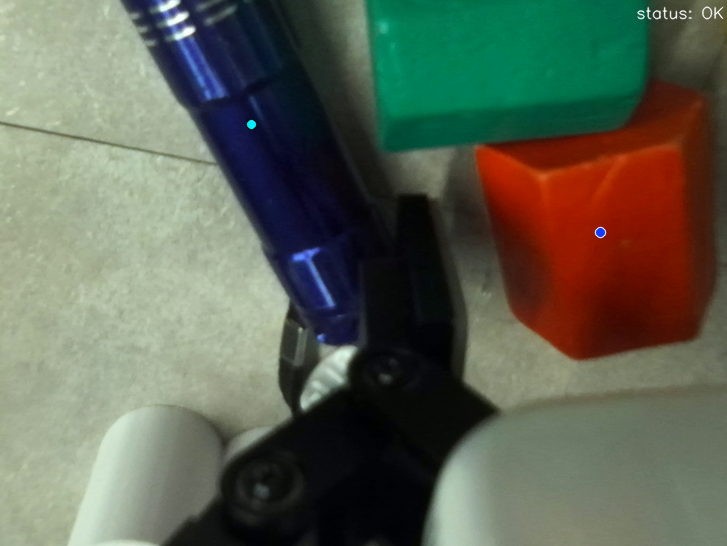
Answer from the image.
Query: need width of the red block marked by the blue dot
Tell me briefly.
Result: About 3.8 centimeters, judging by the image.
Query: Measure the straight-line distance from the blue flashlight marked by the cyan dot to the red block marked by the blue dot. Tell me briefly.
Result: Straight line: 6.2 centimeters.
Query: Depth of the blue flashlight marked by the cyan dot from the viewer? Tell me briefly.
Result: The camera is 14.2 centimeters from the blue flashlight marked by the cyan dot.
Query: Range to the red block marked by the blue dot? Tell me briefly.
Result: Roughly 13.7 centimeters.
